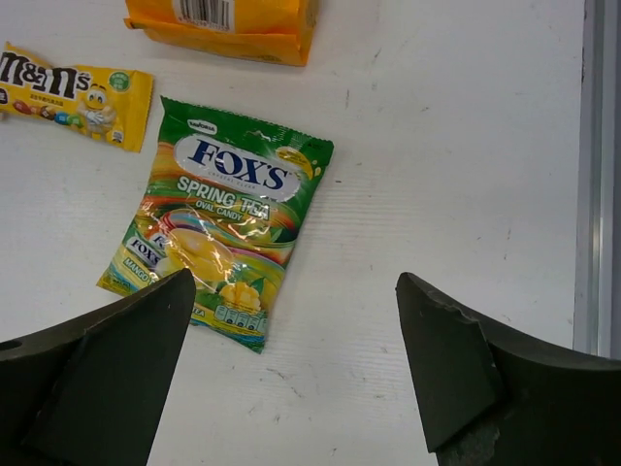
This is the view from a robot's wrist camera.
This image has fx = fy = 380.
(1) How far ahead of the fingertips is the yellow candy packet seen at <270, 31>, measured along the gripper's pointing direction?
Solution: 0.199 meters
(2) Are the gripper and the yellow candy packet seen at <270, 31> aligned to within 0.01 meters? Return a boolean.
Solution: false
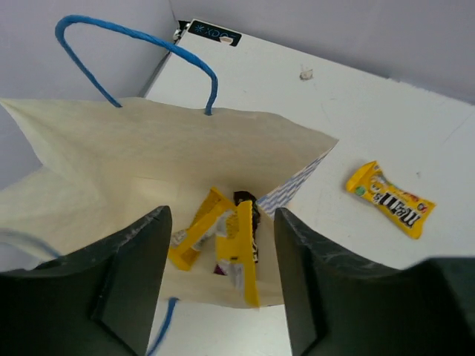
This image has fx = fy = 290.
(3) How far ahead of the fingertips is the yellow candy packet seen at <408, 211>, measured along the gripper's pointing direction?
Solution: 0.164 meters
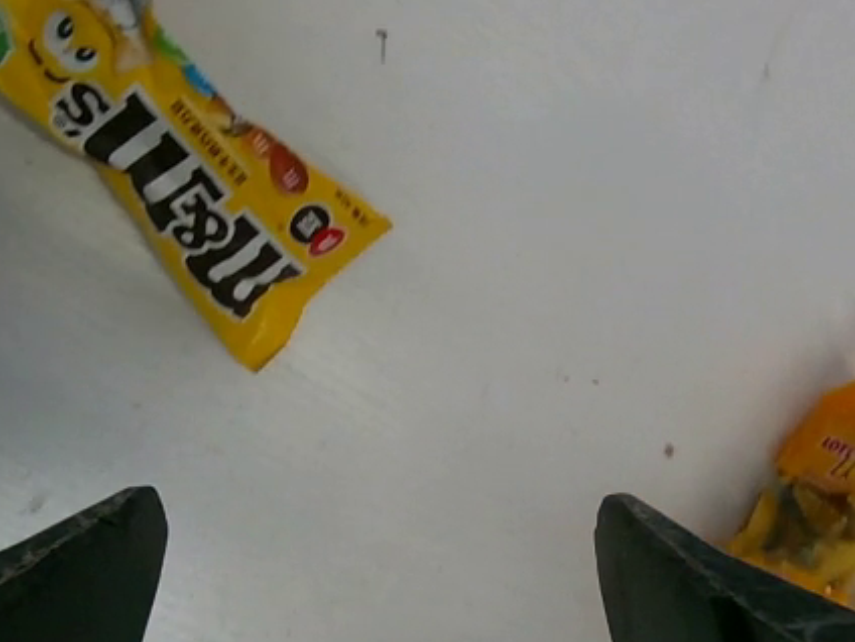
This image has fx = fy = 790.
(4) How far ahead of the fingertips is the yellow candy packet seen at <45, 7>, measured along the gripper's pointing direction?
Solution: 0.109 meters
